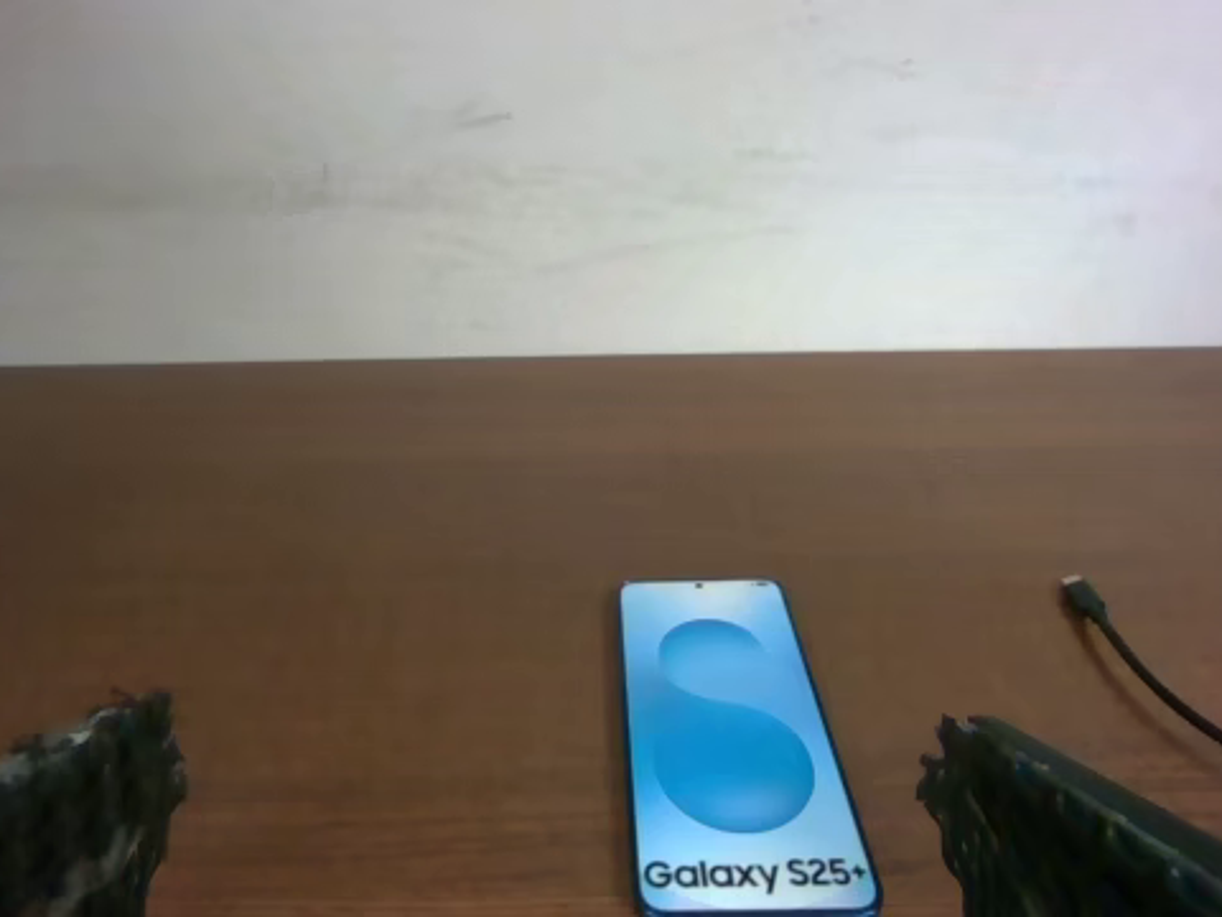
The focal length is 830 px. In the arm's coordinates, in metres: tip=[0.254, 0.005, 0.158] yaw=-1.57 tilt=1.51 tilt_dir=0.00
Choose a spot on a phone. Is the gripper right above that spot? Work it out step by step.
Phone: at (752, 844)
Going straight down, the gripper lands: below the image
Offset right in the image: about 0.055 m
Offset up in the image: about 0.105 m
Image right, in the arm's axes = (cos(yaw), sin(yaw)) = (cos(-1.57), sin(-1.57)) = (0.001, -1.000)
Image up, in the arm's axes = (-sin(yaw), cos(yaw)) = (1.000, 0.001)
Move = offset right * image right + offset up * image up = 0.055 * (0.001, -1.000) + 0.105 * (1.000, 0.001) = (0.105, -0.055) m
New position = tip + move = (0.254, 0.005) + (0.105, -0.055) = (0.359, -0.050) m
Distance to move = sqrt(0.105^2 + (-0.055)^2) = 0.119 m
Lined up (within 0.02 m)? 0.119 >= 0.02, so no
